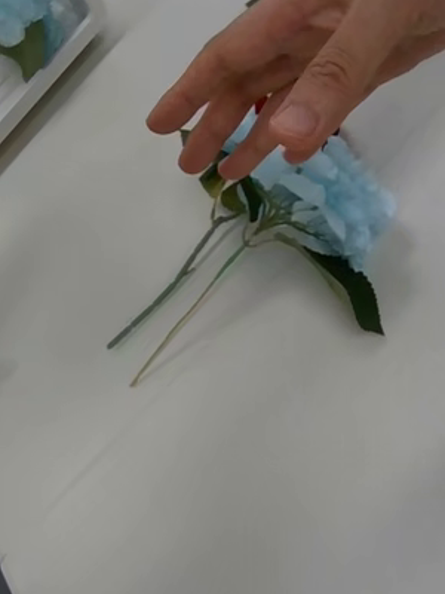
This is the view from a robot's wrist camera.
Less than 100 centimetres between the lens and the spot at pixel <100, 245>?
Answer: yep
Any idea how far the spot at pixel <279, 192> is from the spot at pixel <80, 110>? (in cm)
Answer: Close to 40.9 centimetres.
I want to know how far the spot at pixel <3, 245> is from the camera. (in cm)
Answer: Maybe 73.1 centimetres.
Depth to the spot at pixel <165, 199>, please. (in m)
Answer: Estimated at 0.638 metres.
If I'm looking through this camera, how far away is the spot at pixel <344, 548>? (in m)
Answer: Maybe 0.419 metres.
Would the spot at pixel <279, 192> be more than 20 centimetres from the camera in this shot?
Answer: yep
